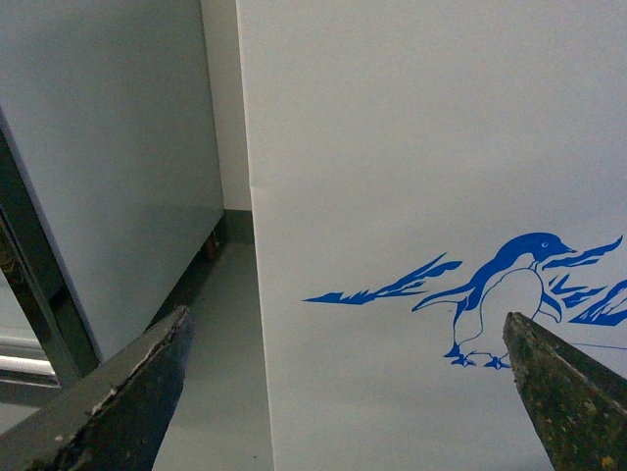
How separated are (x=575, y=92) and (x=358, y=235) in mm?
152

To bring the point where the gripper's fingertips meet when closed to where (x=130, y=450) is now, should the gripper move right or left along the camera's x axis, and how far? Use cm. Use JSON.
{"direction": "left", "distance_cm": 4.3}

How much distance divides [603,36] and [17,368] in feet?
2.50

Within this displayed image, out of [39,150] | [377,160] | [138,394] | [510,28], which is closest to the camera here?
[138,394]

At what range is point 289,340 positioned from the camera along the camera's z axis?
0.34 metres

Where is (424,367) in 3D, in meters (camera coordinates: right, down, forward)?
(0.096, 0.109, 0.337)

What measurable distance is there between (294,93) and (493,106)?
116 mm

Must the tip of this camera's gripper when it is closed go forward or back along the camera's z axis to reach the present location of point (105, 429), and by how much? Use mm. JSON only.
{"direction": "back", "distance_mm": 37}

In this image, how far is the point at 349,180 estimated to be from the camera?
0.26m

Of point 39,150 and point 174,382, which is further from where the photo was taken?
point 39,150

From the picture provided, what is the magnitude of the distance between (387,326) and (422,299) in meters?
0.04

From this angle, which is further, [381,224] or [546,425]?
[381,224]

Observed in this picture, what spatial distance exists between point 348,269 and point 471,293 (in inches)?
3.70

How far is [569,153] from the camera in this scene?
0.755ft

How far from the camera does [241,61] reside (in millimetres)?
229

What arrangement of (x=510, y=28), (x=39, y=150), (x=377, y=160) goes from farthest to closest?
(x=39, y=150) > (x=377, y=160) > (x=510, y=28)

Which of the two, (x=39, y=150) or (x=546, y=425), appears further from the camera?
(x=39, y=150)

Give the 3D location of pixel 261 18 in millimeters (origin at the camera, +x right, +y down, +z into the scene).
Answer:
(-29, -124, 216)

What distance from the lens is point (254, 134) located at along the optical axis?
25.0 cm

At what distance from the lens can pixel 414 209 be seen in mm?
262

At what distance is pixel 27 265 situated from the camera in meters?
0.43

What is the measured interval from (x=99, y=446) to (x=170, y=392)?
0.02 meters

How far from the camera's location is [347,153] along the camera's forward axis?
0.816 feet

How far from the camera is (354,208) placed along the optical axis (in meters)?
0.27

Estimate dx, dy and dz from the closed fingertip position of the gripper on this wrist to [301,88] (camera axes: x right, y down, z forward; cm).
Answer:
(-1.6, -11.2, 13.0)

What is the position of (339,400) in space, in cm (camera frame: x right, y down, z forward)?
(2.5, 15.2, 37.2)

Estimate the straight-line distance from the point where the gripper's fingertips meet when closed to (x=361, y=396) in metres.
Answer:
0.29
